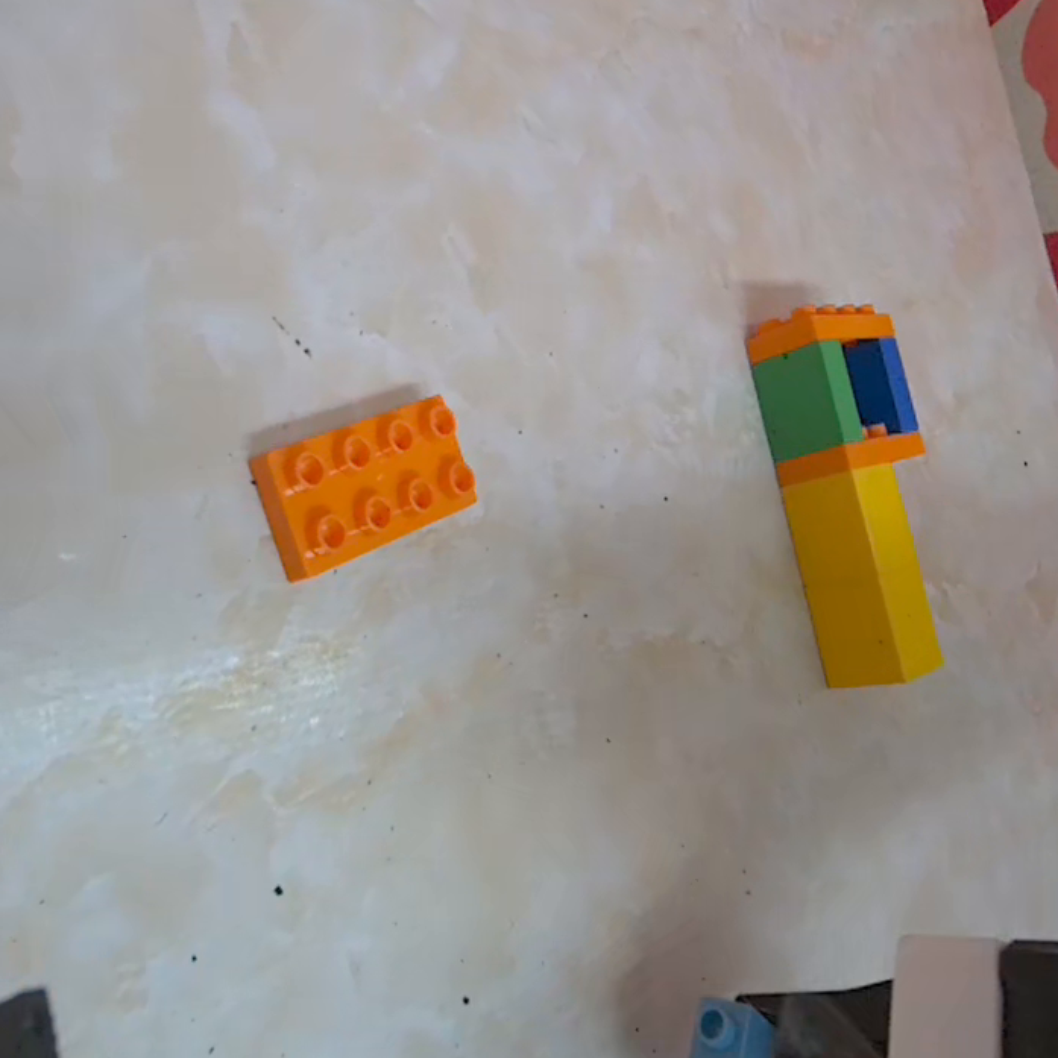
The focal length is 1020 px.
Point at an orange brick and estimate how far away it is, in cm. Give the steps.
Position in the image: (378, 477)
Opposite edges: (345, 428), (386, 542)
Size in pixels = sqrt((386 - 345)**2 + (542 - 428)**2) = 121 px
True size ~ 3.1 cm
Distance from the camera = focal length * true size / size in pixels = 1020 * 3.1 / 121 = 26.1 cm
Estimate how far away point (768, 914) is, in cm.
35.2
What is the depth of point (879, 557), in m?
0.388
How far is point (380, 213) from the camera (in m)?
0.311
